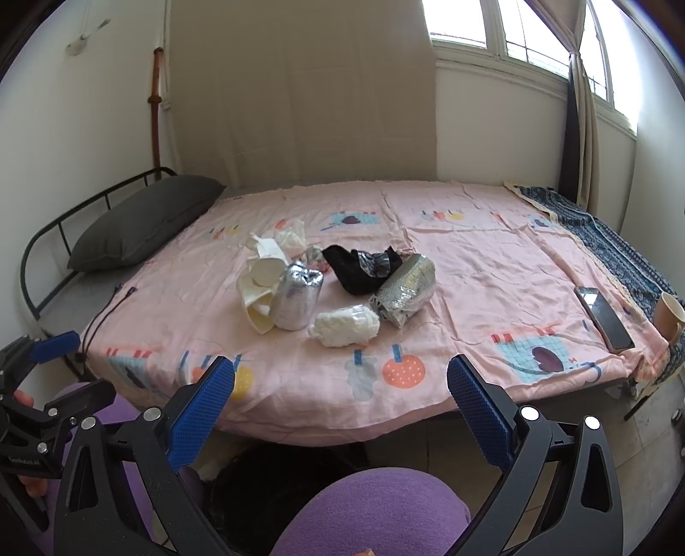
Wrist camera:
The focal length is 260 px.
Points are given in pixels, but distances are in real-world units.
Prompt: How far is point (480, 200) to point (504, 200)?
Response: Straight line: 12.3 centimeters.

Prompt: From the camera, how far is point (297, 183)?
Response: 104.3 centimeters, roughly.

Prompt: Tell me the distance from the viewpoint to point (504, 200).
Response: 76.2 centimeters.

Prompt: I need the actual distance from point (488, 228) to point (394, 441), not the on-screen one.
Response: I'd say 56.5 centimeters.

Prompt: So how far away from us is point (394, 441) in this picture?
Response: Depth: 54.2 centimeters.

Prompt: Tell me how far into the scene point (527, 143) sits, measured from the camera.
Response: It's about 80.5 centimeters away.

Prompt: please estimate depth for point (488, 228)
Response: It's 56.0 centimeters away.

